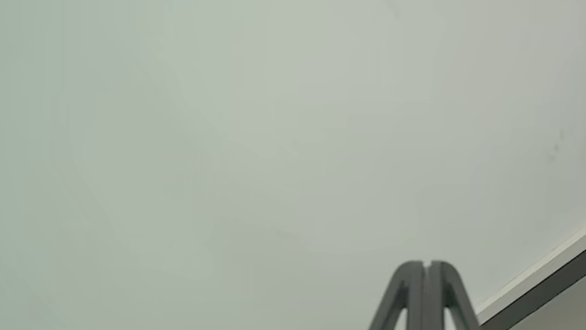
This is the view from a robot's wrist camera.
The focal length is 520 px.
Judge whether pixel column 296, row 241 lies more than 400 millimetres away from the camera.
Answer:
yes
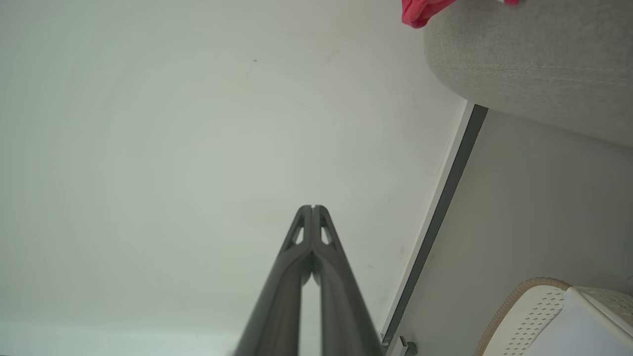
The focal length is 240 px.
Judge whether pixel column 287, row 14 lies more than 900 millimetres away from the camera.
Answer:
no
